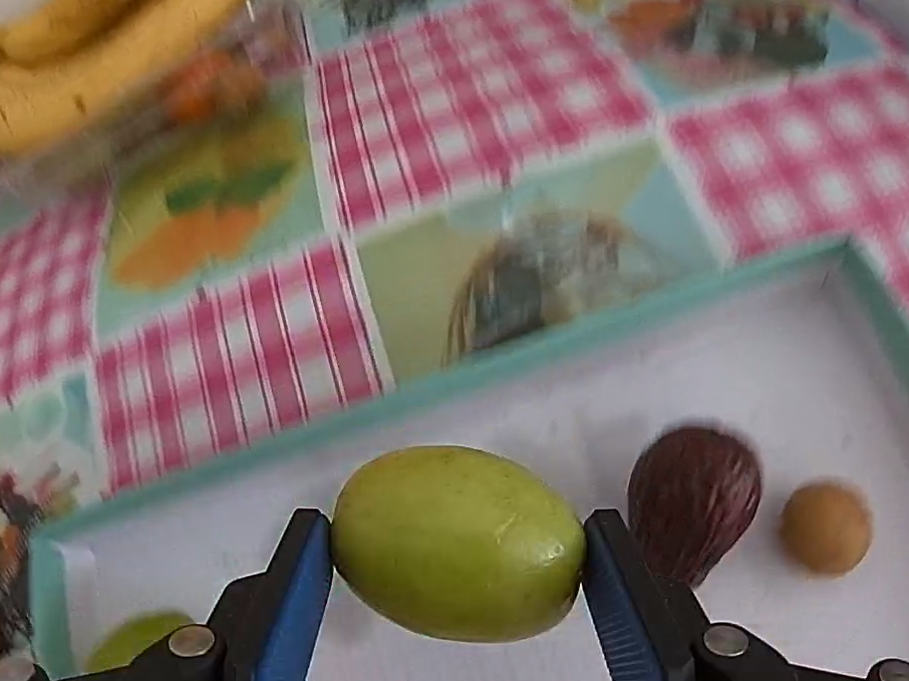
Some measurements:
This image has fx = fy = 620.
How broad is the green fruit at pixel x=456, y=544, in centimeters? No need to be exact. 5 cm
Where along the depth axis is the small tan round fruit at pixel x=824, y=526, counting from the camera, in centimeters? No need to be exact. 13 cm
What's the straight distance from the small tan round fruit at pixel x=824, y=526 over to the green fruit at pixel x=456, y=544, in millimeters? 98 mm
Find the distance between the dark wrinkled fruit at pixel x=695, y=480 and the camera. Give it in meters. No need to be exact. 0.14 m
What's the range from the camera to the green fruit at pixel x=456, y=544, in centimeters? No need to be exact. 10 cm
